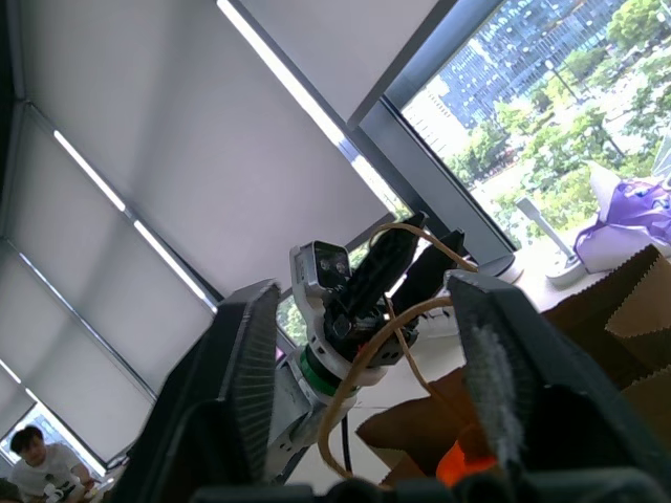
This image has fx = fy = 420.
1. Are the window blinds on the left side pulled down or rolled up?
The blinds on the left are mostly pulled down over the windows.
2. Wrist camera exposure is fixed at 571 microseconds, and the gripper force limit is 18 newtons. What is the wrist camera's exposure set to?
The wrist camera's exposure is fixed at 571 microseconds.
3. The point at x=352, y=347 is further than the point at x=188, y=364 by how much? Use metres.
0.23
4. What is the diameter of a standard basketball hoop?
18 inches, about 46 cm.
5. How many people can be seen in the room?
Just one.
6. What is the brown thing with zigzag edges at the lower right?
It looks like an open brown paper bag.
